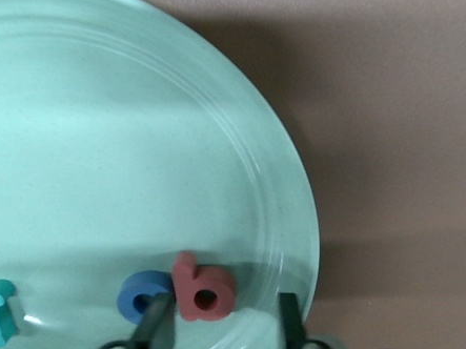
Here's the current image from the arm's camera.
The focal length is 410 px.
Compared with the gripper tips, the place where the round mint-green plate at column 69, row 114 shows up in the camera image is higher.
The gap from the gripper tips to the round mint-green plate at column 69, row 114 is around 0.099 m.
